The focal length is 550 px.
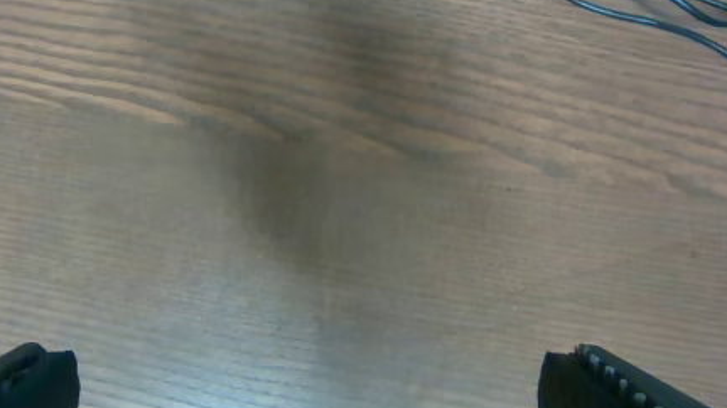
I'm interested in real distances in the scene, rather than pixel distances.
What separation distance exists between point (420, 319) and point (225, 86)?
0.186 meters

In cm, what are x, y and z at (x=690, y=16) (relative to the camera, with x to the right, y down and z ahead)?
(22.2, -12.9, 38.8)

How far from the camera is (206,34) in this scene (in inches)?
13.60

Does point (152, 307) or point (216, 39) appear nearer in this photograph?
point (152, 307)

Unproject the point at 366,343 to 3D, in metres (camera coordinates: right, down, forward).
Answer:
(0.001, 0.079, 0.316)

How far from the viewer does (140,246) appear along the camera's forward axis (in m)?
0.311

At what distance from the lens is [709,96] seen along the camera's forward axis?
1.235 ft

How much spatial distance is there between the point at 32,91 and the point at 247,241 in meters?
0.167

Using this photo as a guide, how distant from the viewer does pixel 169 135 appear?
0.328 meters

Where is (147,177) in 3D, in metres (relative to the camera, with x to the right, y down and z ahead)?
(-0.131, -0.016, 0.321)

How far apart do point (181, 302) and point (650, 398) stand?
0.270 m

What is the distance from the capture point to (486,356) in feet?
1.058

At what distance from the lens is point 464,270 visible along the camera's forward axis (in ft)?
1.088

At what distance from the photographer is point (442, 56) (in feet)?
1.184

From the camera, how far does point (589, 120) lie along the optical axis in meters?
0.363

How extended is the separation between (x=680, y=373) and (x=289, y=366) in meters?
0.225

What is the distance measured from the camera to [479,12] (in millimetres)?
371

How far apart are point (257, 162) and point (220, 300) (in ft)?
0.280

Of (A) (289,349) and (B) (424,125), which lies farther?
(B) (424,125)

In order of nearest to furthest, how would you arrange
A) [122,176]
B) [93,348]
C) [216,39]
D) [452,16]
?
[93,348] → [122,176] → [216,39] → [452,16]

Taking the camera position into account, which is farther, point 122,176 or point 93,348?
point 122,176

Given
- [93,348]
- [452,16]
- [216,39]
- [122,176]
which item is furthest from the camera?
[452,16]

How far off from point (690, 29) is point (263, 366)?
35.6 cm
